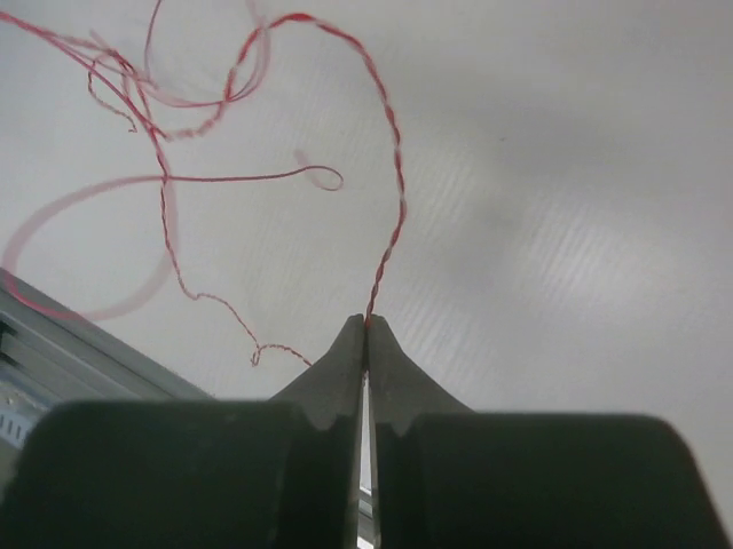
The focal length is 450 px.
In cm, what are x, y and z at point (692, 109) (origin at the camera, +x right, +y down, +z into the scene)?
(16.9, -8.9, 23.0)

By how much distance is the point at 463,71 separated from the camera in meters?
0.258

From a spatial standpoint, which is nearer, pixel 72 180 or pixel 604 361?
pixel 604 361

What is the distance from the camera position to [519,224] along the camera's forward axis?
0.865ft

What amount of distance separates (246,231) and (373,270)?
3.78 inches

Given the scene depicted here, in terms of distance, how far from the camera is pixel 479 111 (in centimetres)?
25.9

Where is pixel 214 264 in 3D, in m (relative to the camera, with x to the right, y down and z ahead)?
(-0.112, -0.012, 0.327)

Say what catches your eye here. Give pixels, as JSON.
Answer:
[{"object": "twisted red strand", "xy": [400, 219]}]

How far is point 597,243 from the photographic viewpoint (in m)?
0.254

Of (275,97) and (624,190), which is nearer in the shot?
(624,190)

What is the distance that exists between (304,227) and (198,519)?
0.280 metres

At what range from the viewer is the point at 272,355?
328mm

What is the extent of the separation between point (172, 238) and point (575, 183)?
278mm

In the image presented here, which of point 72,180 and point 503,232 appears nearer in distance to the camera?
point 503,232

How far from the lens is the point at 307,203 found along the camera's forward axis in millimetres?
298

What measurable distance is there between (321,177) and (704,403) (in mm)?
265

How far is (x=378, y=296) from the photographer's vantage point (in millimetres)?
297

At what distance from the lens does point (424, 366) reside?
29.6 cm
